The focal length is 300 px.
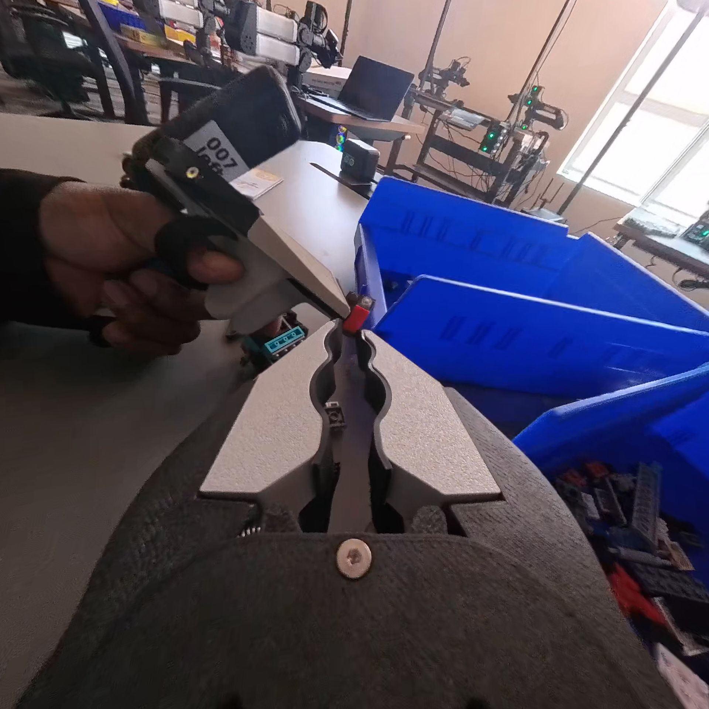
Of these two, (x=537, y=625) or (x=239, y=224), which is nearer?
(x=537, y=625)

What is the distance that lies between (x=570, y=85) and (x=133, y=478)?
4168 mm

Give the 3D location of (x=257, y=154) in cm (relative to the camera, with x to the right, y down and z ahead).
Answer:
(-7.1, -14.7, 21.8)

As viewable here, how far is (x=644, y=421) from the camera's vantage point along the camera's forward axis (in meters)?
0.217

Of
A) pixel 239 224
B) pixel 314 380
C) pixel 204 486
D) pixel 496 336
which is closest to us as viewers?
pixel 204 486

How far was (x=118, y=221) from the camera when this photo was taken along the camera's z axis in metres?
0.157

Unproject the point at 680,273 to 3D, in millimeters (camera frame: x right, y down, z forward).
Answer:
(2590, -643, 2361)

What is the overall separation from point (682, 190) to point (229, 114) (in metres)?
4.041

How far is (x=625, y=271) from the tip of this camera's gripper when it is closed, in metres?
0.352

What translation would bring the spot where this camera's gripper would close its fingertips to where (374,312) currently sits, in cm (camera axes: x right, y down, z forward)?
(1.7, -1.7, 7.5)

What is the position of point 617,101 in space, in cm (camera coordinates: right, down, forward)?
(233.8, -224.3, 264.0)

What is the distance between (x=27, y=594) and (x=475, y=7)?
446.3cm

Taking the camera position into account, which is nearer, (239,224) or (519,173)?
(239,224)

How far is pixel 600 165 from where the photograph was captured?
2839 mm

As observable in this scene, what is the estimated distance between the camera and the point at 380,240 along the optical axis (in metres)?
0.366

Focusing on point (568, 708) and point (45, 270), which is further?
point (45, 270)

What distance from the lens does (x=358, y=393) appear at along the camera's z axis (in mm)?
237

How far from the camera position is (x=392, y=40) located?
131.79 inches

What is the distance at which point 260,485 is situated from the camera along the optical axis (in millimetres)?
65

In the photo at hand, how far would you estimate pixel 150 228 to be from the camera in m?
0.156

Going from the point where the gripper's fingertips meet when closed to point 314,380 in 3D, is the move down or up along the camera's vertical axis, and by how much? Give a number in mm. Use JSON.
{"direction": "down", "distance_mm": 23}

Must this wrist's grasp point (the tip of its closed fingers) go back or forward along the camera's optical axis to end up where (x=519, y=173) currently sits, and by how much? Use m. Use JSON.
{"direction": "forward", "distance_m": 2.412}

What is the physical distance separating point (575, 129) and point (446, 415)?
406.3 centimetres

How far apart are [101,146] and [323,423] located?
2.010 feet

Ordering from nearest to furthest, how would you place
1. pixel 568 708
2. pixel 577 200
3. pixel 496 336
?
pixel 568 708 → pixel 496 336 → pixel 577 200

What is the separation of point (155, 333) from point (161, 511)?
15.2cm

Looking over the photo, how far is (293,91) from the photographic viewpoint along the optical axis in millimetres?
1173
